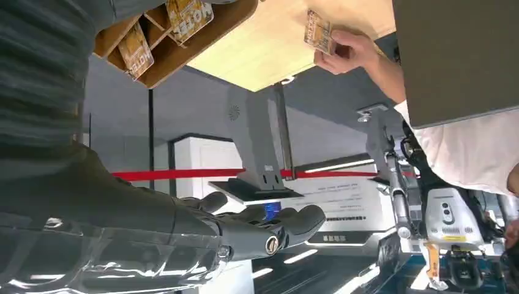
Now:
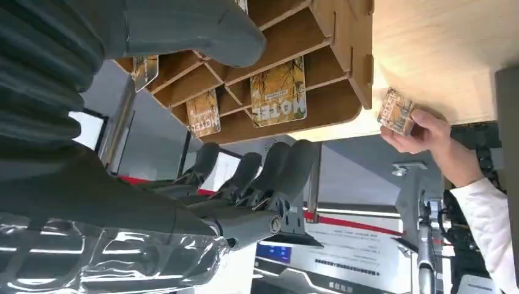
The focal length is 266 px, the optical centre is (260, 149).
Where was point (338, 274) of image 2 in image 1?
[330, 227]
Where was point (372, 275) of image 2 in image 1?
[359, 220]
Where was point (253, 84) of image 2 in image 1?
[168, 7]
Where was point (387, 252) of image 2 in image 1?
[369, 195]
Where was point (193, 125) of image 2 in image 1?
[130, 68]
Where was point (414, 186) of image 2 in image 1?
[378, 127]
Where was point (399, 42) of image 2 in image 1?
out of view
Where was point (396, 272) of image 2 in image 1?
[380, 211]
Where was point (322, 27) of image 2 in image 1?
out of view
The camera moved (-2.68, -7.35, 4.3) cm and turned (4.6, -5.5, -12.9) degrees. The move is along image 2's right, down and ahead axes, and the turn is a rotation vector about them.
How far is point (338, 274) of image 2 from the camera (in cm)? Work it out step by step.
In image 1: (330, 227)
Lens distortion: small
Corrected for the turn = (330, 227) rotated by (-4.6, 5.5, 12.9) degrees = (337, 271)
Shift in y = 271 − 274 = -3 px, too small to triangulate
Depth ≈ 663.2 cm
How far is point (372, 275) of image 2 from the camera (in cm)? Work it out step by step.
In image 1: (359, 220)
Lens distortion: small
Corrected for the turn = (359, 220) rotated by (-4.6, 5.5, 12.9) degrees = (370, 272)
Shift in y = 272 − 275 = -3 px, too small to triangulate
Depth ≈ 626.4 cm
